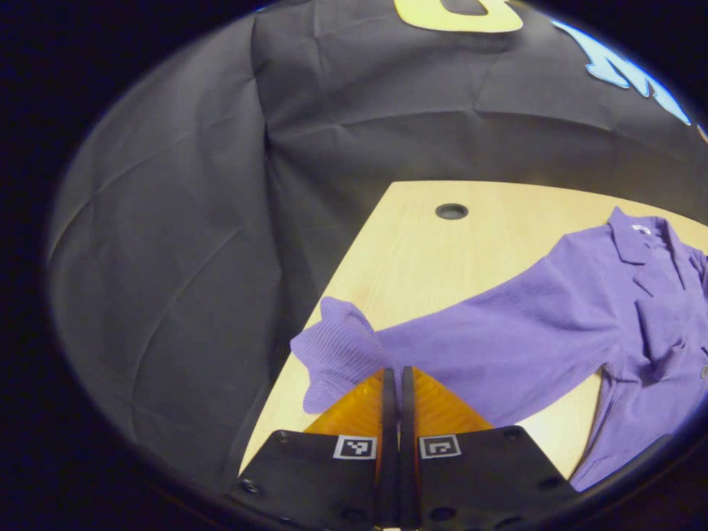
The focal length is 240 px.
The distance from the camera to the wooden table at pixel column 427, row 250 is 318 mm.
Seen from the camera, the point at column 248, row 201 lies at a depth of 667 mm.
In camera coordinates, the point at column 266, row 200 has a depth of 718 mm.
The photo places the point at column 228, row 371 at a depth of 597 mm.
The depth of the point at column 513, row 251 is 264 mm.
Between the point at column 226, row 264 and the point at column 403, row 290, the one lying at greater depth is the point at column 226, row 264.
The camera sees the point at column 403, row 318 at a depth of 241 mm.
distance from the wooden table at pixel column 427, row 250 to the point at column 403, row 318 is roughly 129 mm
